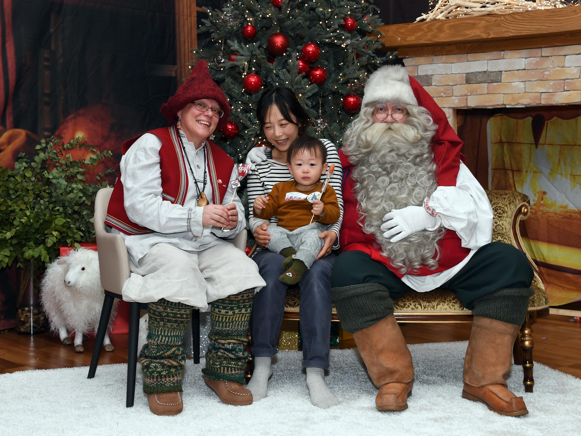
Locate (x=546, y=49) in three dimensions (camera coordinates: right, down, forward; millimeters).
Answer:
(1777, -1170, 4026)

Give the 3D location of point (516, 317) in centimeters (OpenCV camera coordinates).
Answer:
(91, 40, 233)

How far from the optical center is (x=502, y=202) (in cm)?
303

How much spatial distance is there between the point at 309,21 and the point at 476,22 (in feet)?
4.07

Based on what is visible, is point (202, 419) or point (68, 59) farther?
point (68, 59)

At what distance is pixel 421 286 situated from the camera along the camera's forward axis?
2.55 m

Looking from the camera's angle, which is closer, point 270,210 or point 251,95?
point 270,210

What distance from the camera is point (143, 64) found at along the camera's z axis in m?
4.30

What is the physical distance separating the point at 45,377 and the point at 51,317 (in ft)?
2.57

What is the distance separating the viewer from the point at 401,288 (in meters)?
2.55

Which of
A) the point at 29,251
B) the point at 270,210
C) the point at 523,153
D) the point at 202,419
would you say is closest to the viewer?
the point at 202,419

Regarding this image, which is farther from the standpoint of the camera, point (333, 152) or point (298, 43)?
point (298, 43)

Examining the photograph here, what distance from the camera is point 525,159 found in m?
4.48

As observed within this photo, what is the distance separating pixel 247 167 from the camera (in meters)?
2.67

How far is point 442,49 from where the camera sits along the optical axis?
172 inches

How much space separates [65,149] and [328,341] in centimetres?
243

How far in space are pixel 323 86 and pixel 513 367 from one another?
206cm

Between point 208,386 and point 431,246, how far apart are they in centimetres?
118

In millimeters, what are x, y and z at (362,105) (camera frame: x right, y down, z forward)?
(361, -566, 2922)

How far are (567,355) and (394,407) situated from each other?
58.2 inches

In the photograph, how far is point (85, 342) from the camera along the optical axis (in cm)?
354

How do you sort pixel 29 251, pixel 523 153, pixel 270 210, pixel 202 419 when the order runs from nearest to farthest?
pixel 202 419
pixel 270 210
pixel 29 251
pixel 523 153

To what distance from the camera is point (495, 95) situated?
4.24 meters
